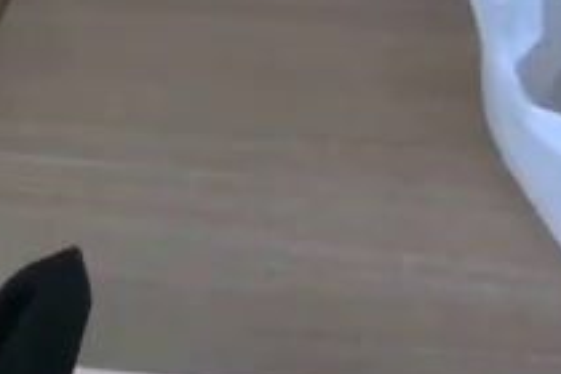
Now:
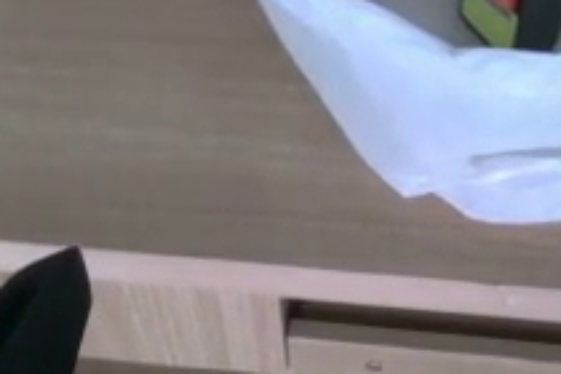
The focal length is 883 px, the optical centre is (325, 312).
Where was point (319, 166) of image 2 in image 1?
[530, 290]
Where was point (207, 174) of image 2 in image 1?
[410, 300]
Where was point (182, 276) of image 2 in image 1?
out of view
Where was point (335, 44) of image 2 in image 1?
out of view
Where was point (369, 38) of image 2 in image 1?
out of view
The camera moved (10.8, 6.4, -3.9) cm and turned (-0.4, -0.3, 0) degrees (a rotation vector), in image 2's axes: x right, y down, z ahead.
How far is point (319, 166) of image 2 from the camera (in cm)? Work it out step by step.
In image 1: (530, 290)
Lens distortion: small
With the camera's turn undone = (530, 290) rotated by (0.4, 0.3, 0) degrees = (535, 284)
Shift in x = 535 - 319 = 216 px
Pixels from centre = 535 - 325 = 210 px
Depth = (focal length * move right - pixels from centre * move ahead) / shift = (883 * 10.8 - 210 * (-3.9)) / 216 = (9536.4 - (-819)) / 216 = 10355.4 / 216 = 47.9 cm
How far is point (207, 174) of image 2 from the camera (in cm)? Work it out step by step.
In image 1: (410, 300)
Lens distortion: small
With the camera's turn undone = (410, 300) rotated by (0.4, 0.3, 0) degrees = (415, 294)
Shift in x = 415 - 207 = 208 px
Pixels from centre = 415 - 325 = 90 px
Depth = (focal length * move right - pixels from centre * move ahead) / shift = (883 * 10.8 - 90 * (-3.9)) / 208 = (9536.4 - (-351)) / 208 = 9887.4 / 208 = 47.5 cm
